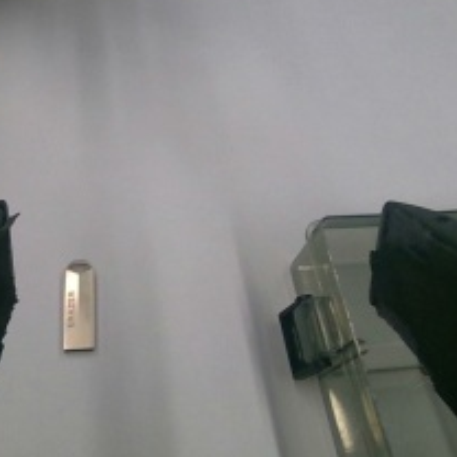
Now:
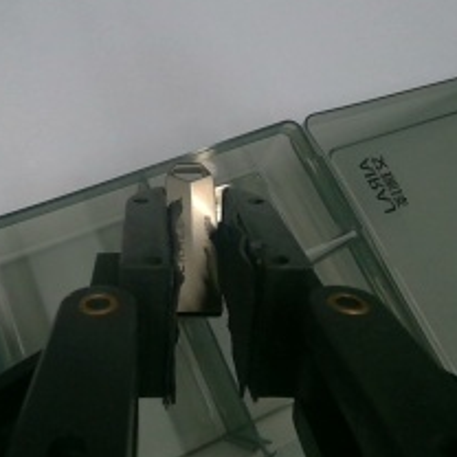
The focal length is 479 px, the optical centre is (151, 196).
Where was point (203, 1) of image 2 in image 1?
out of view
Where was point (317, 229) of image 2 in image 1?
out of view
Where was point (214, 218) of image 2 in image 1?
moved
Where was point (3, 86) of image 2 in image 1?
[302, 129]
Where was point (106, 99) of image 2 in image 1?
[389, 159]
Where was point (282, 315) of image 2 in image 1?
on the gripper
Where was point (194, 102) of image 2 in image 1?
out of view
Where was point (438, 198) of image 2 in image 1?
out of view
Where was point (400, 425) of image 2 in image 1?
on the gripper
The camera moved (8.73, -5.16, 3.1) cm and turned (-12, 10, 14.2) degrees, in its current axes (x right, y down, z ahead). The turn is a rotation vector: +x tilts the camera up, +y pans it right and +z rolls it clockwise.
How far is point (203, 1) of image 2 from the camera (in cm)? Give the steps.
In image 1: out of view, so can't triangulate
Depth by eye ≈ 25.3 cm
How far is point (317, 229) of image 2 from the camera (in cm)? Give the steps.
In image 1: out of view, so can't triangulate
Depth by eye ≈ 21.0 cm
